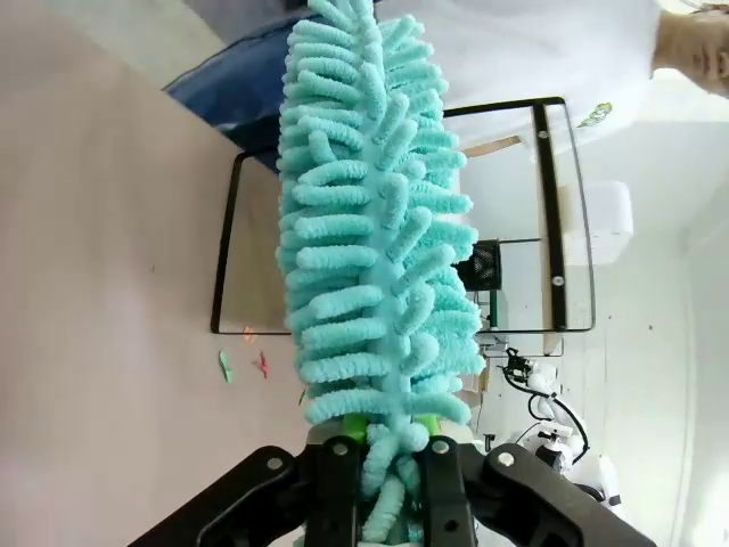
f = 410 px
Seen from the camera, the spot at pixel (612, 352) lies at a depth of 3.005 m.
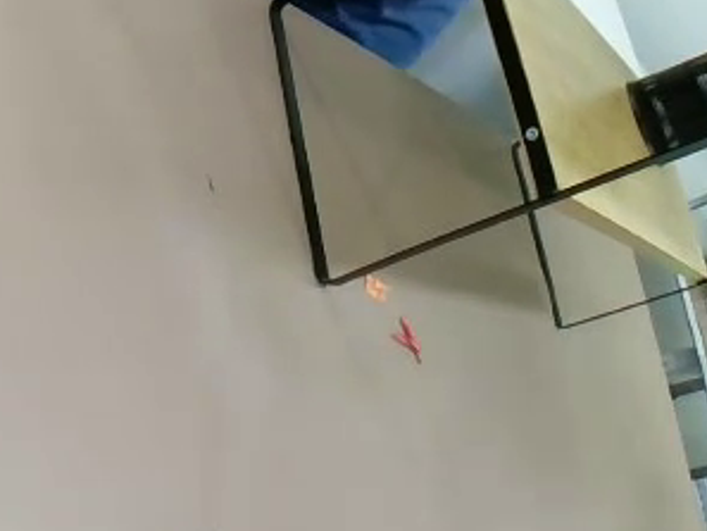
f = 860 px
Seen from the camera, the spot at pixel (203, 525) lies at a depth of 0.385 m.
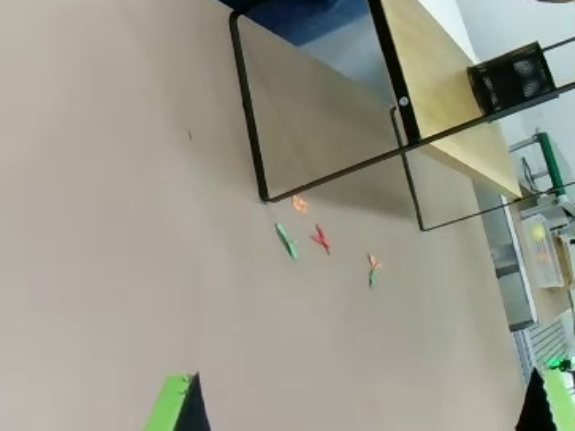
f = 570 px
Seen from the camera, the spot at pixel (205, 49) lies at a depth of 0.521 m.
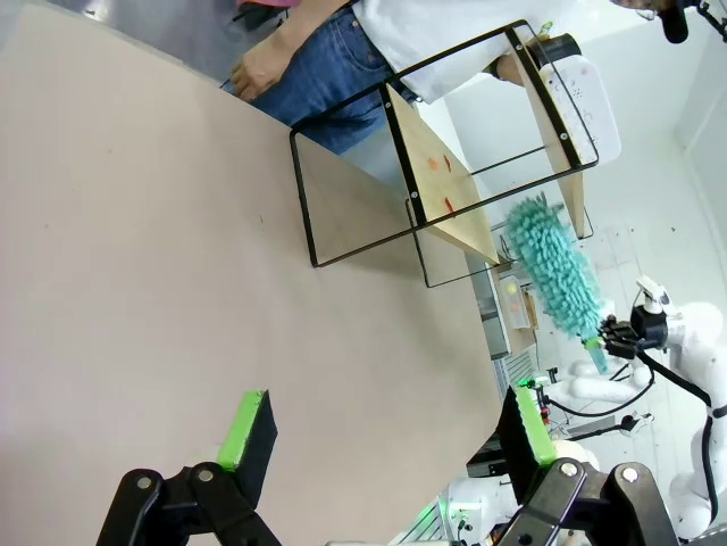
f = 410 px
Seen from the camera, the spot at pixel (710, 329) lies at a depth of 0.635 m.
